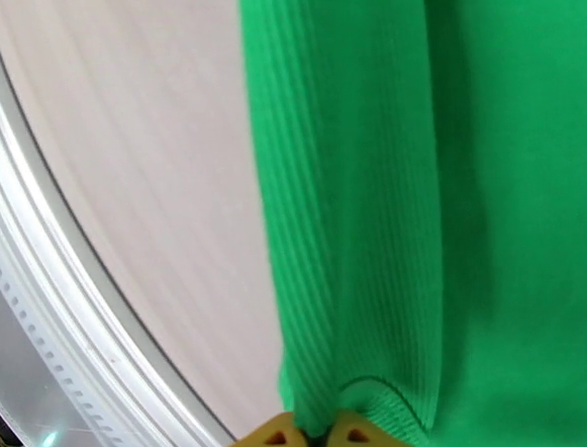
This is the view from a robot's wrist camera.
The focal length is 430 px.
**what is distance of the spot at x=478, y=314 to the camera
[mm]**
The camera is separated from the spot at x=478, y=314 by 100 millimeters.

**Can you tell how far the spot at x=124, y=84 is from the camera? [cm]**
The spot at x=124, y=84 lies at roughly 12.4 centimeters from the camera.

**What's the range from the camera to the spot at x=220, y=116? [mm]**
The distance between the lens and the spot at x=220, y=116 is 115 millimeters.

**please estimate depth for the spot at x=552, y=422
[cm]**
From where the picture was taken, the spot at x=552, y=422 is about 10.2 centimeters away.

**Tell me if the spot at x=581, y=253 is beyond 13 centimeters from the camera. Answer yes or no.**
no

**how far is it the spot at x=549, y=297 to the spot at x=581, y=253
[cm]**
The vector from the spot at x=549, y=297 to the spot at x=581, y=253 has a length of 1.5 centimeters.

